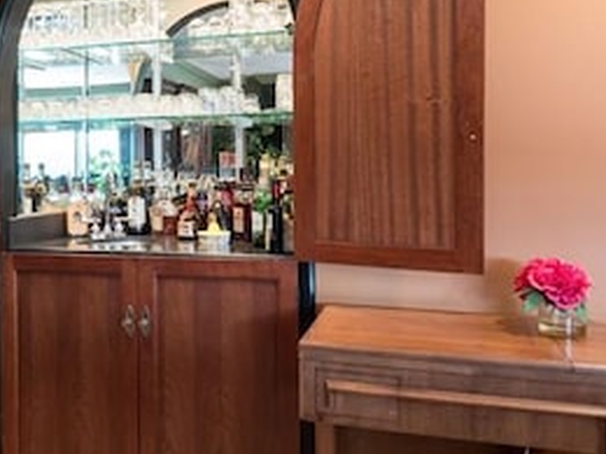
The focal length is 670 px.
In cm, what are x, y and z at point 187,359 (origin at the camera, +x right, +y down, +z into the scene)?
(-41, 45, 229)

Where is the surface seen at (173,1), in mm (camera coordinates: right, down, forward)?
(-605, -1048, 2974)

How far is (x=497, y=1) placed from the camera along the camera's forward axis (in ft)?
6.88

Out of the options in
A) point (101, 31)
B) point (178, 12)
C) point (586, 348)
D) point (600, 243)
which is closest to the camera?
point (586, 348)

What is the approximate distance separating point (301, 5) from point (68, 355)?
1472mm

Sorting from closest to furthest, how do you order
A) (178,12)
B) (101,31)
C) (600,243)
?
(600,243) < (101,31) < (178,12)

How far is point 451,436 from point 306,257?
2.25 ft

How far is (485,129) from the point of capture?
2127 millimetres

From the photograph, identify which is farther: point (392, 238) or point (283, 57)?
point (283, 57)

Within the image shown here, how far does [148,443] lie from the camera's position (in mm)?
2330

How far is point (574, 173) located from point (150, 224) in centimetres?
163

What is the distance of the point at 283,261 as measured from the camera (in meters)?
2.22

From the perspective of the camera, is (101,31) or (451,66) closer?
(451,66)

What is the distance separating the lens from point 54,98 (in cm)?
271

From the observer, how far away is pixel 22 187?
8.61 feet

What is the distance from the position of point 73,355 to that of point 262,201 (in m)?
0.91

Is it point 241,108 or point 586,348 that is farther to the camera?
point 241,108

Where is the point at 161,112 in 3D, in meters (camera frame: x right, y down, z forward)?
(-0.57, -0.46, 2.59)

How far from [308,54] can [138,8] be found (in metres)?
0.84

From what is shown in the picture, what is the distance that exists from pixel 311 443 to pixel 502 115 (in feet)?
3.93

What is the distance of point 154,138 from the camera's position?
2813 millimetres

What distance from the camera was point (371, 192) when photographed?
206cm

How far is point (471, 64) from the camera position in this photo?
1.93m
